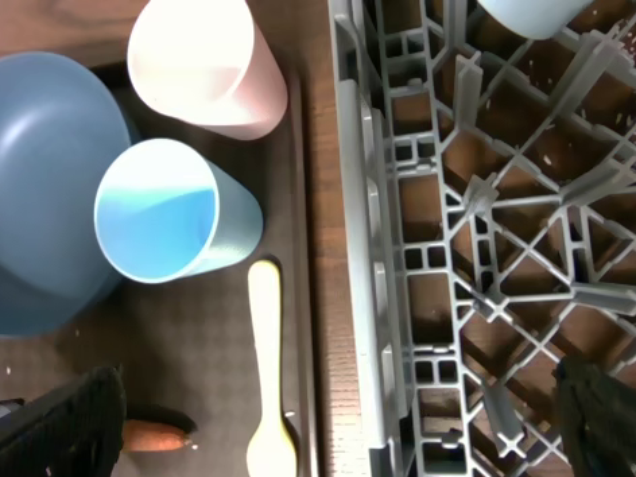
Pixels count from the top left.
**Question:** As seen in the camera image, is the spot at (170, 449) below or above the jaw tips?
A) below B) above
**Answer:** A)

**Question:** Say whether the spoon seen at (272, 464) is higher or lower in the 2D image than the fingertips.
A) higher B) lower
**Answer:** B)

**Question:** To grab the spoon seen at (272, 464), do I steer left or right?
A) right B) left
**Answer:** B)

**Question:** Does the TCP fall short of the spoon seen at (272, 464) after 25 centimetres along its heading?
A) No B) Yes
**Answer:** A)

